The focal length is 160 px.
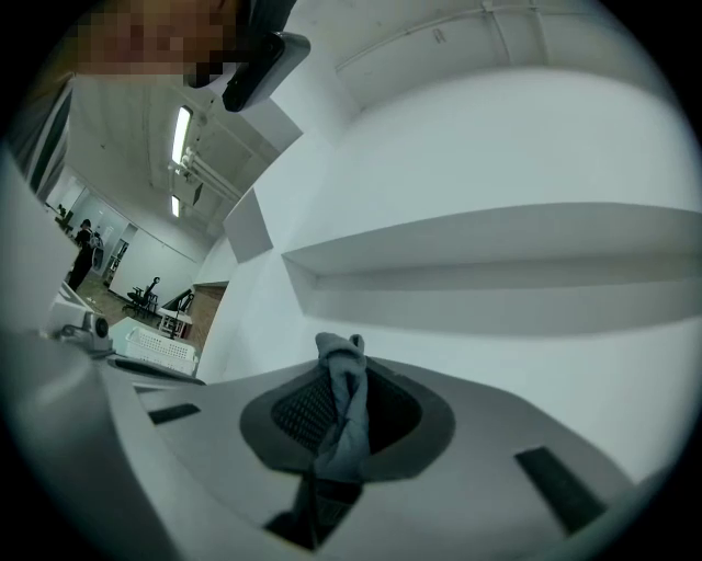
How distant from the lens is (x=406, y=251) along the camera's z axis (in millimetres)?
317

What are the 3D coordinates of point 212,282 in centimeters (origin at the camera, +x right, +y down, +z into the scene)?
(-128.2, 1.9, 127.7)

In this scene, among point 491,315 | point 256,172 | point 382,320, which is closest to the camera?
point 491,315

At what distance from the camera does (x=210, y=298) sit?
64.72 inches

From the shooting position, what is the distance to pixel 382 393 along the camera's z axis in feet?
0.255

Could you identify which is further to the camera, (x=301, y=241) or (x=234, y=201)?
(x=234, y=201)

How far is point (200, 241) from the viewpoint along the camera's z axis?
144.25 inches

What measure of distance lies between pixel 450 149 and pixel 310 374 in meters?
0.435

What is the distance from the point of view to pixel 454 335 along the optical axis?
26.4 centimetres

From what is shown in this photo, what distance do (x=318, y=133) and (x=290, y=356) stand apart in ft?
3.032

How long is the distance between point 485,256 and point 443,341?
17.7 cm

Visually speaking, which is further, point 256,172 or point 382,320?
point 256,172

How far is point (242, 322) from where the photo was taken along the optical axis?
374 millimetres

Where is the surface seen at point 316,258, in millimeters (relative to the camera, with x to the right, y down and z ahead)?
(-92, -59, 439)

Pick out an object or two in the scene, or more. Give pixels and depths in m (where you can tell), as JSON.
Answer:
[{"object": "white basket", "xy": [160, 348]}, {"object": "twisted grey strip", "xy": [342, 405], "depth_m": 0.086}, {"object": "ledge", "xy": [495, 247], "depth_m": 0.231}]

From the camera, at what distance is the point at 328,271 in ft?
1.644

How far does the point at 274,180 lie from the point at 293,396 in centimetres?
58.0

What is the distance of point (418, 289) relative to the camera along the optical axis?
343mm
